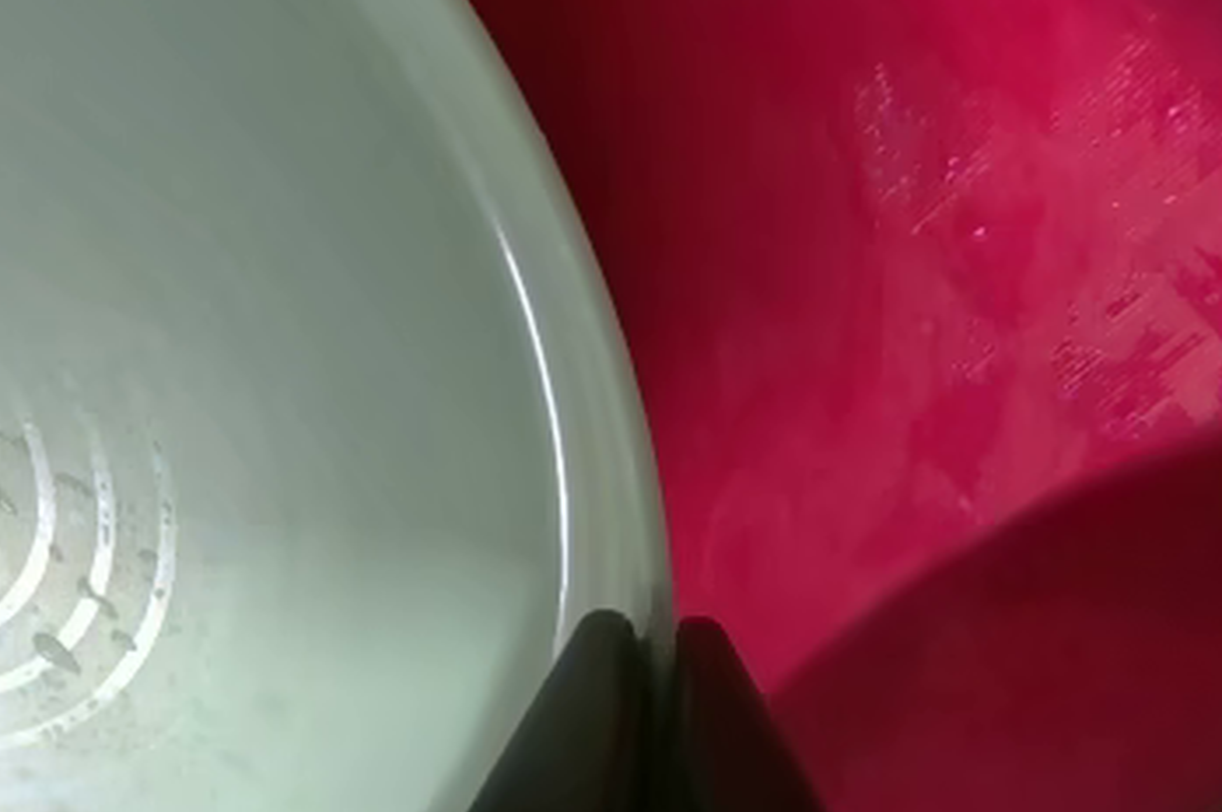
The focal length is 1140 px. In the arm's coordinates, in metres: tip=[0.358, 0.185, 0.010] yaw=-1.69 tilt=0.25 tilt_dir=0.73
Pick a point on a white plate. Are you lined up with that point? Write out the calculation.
White plate: at (92, 467)
Spot straight below the gripper: (675, 580)
Gap right in the image ≈ -0.059 m
Gap up in the image ≈ 0.007 m
Image right, in the arm's axes = (cos(yaw), sin(yaw)) = (cos(-1.69), sin(-1.69)) = (-0.119, -0.993)
Image up, in the arm's axes = (-sin(yaw), cos(yaw)) = (0.993, -0.119)
Move = gap right · image right + gap up · image up = -0.059 · (-0.119, -0.993) + 0.007 · (0.993, -0.119) = (0.014, 0.058) m
Goal = tip + move = (0.358, 0.185) + (0.014, 0.058) = (0.372, 0.243) m
Distance to move = √(0.014² + 0.058²) = 0.060 m
Lined up (within 0.02 m)? 0.060 ≥ 0.02, so no
